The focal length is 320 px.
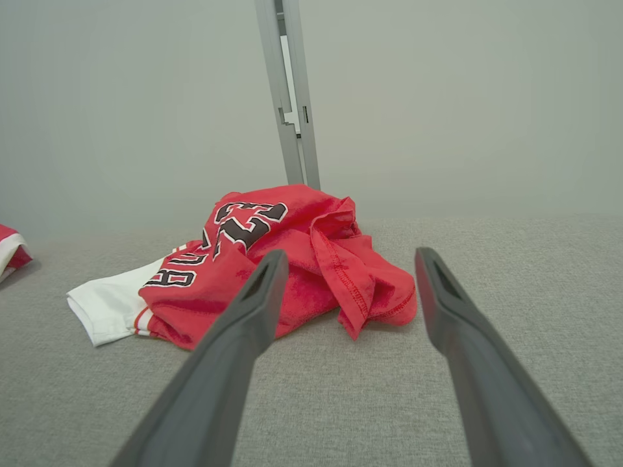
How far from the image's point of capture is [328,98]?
66.9 centimetres

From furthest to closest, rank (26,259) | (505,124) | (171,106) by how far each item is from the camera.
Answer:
1. (171,106)
2. (505,124)
3. (26,259)

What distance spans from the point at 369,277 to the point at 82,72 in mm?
846

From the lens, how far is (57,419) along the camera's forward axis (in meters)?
0.240

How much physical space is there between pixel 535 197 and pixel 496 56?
316mm

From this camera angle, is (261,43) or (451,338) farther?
(261,43)

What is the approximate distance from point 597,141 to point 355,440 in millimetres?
761

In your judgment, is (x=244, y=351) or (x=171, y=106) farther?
(x=171, y=106)

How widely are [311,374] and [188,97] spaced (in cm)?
68.8

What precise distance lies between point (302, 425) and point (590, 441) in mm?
173

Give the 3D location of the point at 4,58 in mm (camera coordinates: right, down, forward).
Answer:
(-714, -407, 758)

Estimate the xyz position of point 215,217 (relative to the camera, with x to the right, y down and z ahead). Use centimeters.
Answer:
(-10.0, -1.6, 34.6)

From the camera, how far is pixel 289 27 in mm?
626

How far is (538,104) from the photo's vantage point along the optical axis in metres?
0.590

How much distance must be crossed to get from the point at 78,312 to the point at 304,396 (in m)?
0.261

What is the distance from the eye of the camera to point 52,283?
411 millimetres

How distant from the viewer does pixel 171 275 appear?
31.4 centimetres

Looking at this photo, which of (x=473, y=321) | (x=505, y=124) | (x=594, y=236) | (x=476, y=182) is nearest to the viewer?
(x=473, y=321)

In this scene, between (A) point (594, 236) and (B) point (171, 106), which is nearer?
(A) point (594, 236)

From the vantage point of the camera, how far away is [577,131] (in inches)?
23.48

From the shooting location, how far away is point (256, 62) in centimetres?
66.4

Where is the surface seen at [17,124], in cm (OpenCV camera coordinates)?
(-73.7, -27.5, 83.3)

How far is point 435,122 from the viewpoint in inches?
25.43
